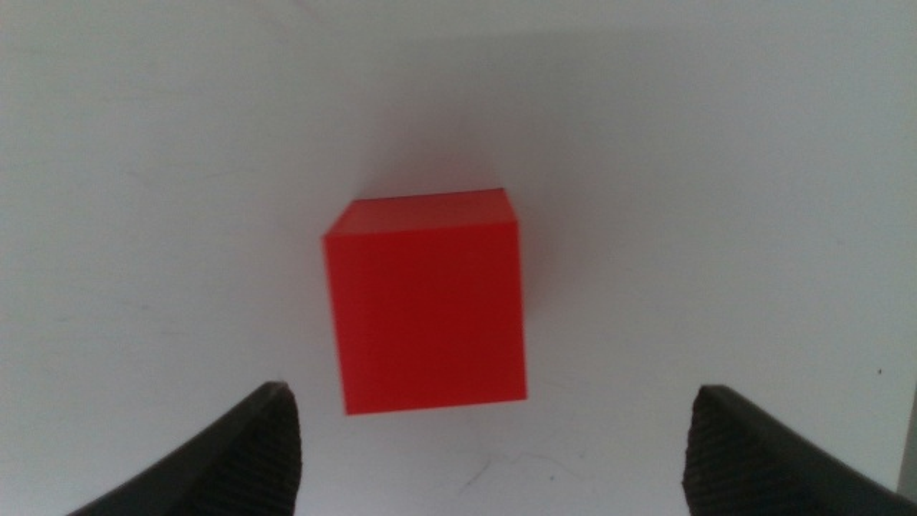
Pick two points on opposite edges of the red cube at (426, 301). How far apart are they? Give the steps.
Actual size ≈ 4.8 cm
Edge pixels: (331, 309), (522, 294)
Size in the image = √((522 - 331)² + (309 - 294)²) = 192 px
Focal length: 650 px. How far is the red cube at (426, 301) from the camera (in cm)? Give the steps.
Depth = focal length · actual size / size in the image = 650 · 4.8 / 192 = 16.2 cm
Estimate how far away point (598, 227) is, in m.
0.212
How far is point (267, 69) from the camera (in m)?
0.197
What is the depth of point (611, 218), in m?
0.212
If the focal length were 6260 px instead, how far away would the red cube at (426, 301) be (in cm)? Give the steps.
Depth = focal length · actual size / size in the image = 6260 · 4.8 / 192 = 156.5 cm
